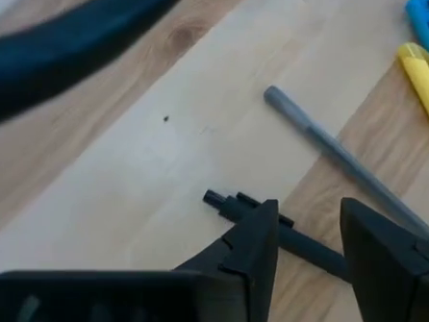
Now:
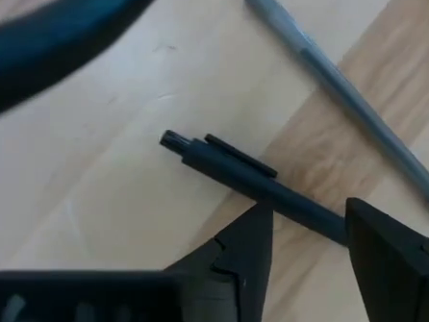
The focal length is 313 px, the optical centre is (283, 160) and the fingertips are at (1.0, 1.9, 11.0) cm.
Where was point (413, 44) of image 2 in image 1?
[392, 121]
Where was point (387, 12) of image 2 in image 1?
[369, 99]
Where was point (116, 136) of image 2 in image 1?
[169, 196]
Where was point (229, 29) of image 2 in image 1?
[252, 117]
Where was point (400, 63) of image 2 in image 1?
[384, 135]
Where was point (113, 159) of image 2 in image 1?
[165, 214]
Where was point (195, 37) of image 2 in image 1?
[228, 123]
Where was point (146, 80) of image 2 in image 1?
[192, 154]
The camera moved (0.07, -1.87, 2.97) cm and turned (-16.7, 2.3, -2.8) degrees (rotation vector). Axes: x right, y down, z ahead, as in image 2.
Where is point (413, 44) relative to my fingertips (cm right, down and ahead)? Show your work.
In image 1: (392, 121)
Lens distortion: small
Without the rotation = (392, 121) rotated by (16.7, -2.3, 2.8) degrees = (390, 29)
Shift in x = 390 − 413 = -23 px
Pixels from centre = 390 − 283 = 107 px
Depth = (focal length × move right − pixels from centre × move ahead) ÷ shift = (313 × 0.07 − 107 × 2.97) ÷ (-23) = (21.91 − 317.79) ÷ (-23) = -295.88 ÷ (-23) = 12.9 cm
Right of the camera = (x − centre x) × depth ÷ focal length = (413 − 283) × 12.9 ÷ 313 = 5.4 cm
Down from the camera = (y − centre y) × depth ÷ focal length = (44 − 160) × 12.9 ÷ 313 = -4.8 cm
Offset = (right, down, depth) − fingertips = (5.4, -4.8, 12.9) − (1.0, 1.9, 11.0) = (4.4, -6.7, 1.9) cm
Between the fingers? no
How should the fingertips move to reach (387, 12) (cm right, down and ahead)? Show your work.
In image 1: (369, 99)
Lens distortion: small
Without the rotation = (369, 99) rotated by (16.7, -2.3, 2.8) degrees = (369, 1)
Shift in x = 369 − 387 = -18 px
Pixels from centre = 369 − 283 = 86 px
Depth = (focal length × move right − pixels from centre × move ahead) ÷ shift = (313 × 0.07 − 86 × 2.97) ÷ (-18) = (21.91 − 255.42) ÷ (-18) = -233.51 ÷ (-18) = 13.0 cm
Right of the camera = (x − centre x) × depth ÷ focal length = (387 − 283) × 13.0 ÷ 313 = 4.3 cm
Down from the camera = (y − centre y) × depth ÷ focal length = (12 − 160) × 13.0 ÷ 313 = -6.1 cm
Offset = (right, down, depth) − fingertips = (4.3, -6.1, 13.0) − (1.0, 1.9, 11.0) = (3.3, -8.0, 2.0) cm
Between the fingers? no
